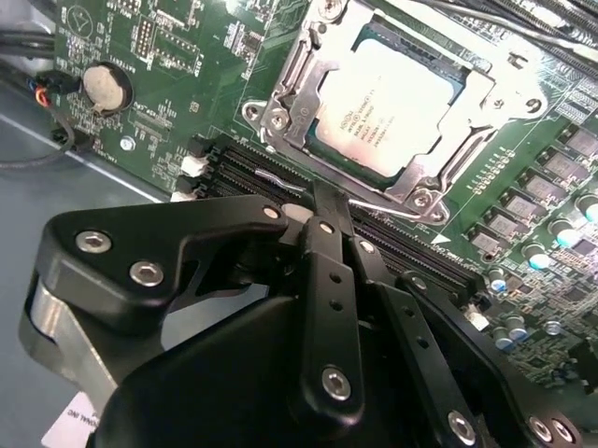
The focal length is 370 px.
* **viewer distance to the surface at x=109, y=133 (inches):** 7.4
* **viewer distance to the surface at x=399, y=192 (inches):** 6.3
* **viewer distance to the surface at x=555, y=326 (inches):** 7.1
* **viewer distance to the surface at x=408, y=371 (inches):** 3.0
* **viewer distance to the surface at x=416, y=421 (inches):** 2.7
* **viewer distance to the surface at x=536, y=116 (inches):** 5.4
